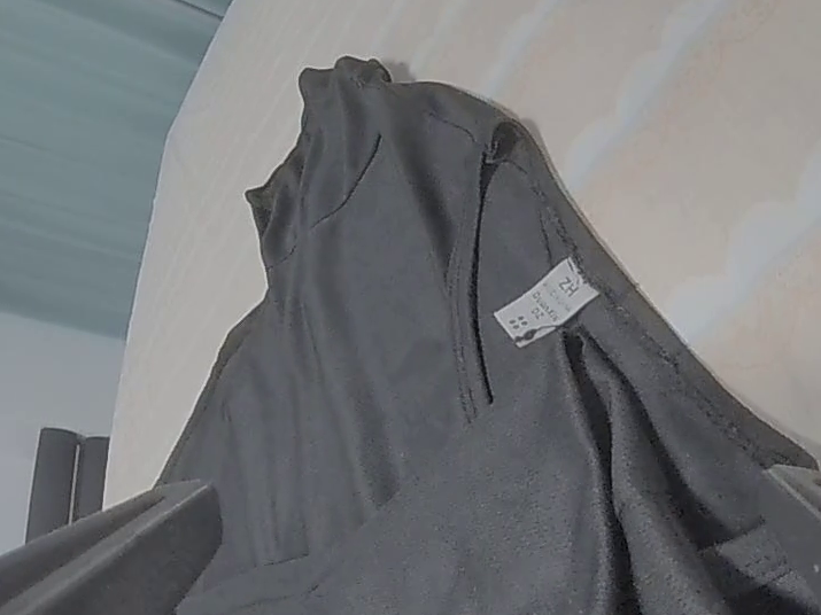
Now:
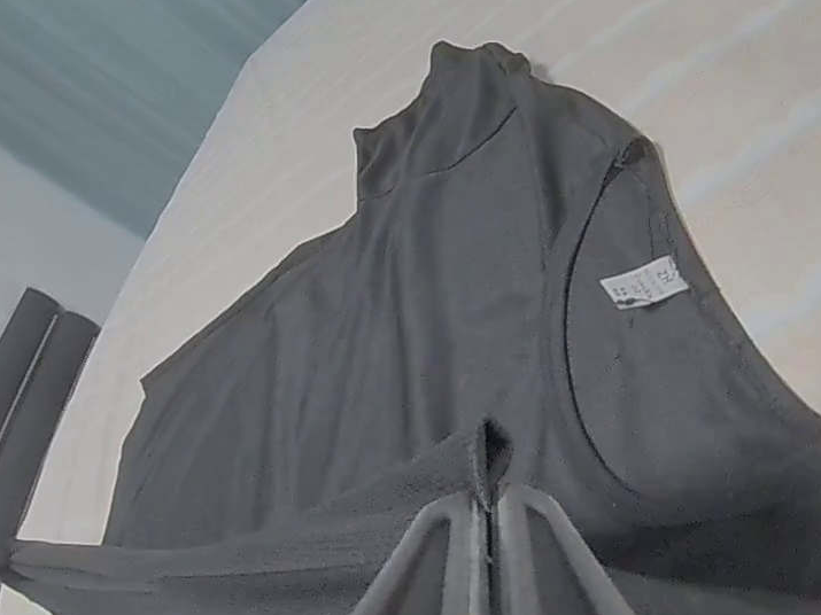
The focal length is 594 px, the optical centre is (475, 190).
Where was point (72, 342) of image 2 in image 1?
[97, 468]
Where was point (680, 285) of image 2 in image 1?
[587, 293]
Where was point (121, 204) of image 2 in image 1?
[101, 317]
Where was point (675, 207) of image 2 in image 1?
[565, 192]
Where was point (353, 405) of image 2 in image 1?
[312, 500]
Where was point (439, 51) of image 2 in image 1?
[305, 80]
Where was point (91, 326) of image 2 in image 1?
[106, 450]
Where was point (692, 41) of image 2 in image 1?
out of view
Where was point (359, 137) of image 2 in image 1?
[253, 198]
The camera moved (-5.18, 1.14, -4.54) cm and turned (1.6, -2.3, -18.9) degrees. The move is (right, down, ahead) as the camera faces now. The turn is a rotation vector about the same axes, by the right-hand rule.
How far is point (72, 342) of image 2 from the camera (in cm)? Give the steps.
Same point in image 1: (97, 468)
Lens distortion: too large to triangulate
Depth by eye ≈ 200.9 cm
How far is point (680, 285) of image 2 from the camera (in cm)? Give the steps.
Same point in image 1: (587, 293)
Lens distortion: small
Without the rotation = (587, 293) rotated by (-1.6, 2.3, 18.9) degrees = (569, 346)
Shift in x = 569 - 680 = -111 px
Pixels from centre = 569 - 475 = 94 px
Depth = (focal length · move right - pixels from centre · move ahead) / shift = (594 · (-5.18) - 94 · (-4.54)) / (-111) = (-3076.92 - (-426.76)) / (-111) = -2650.16 / (-111) = 23.9 cm
